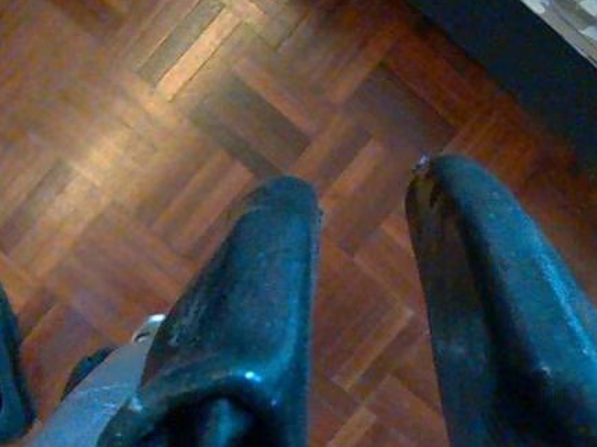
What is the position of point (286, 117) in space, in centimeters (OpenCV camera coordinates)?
(-1.4, -12.6, 66.8)

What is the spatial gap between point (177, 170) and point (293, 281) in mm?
621

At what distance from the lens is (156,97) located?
0.66m

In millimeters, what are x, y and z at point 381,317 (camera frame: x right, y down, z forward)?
(101, 116, 690)

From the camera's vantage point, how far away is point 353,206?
2.227 ft

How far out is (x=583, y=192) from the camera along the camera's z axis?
68.5 centimetres

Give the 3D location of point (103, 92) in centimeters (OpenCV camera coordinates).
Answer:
(-21.9, -14.8, 65.8)

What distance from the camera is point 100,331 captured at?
2.200 ft

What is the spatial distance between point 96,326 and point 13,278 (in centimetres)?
10.6

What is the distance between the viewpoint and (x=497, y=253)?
0.06 meters

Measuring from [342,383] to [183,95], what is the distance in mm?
395

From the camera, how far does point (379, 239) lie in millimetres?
683

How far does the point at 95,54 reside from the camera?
654 mm

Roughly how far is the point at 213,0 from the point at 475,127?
0.34 meters

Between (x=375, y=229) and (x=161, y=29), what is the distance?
0.34 meters

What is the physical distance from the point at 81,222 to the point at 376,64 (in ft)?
1.27

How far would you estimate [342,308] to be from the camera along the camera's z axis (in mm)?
689

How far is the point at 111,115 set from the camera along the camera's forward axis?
0.66 m
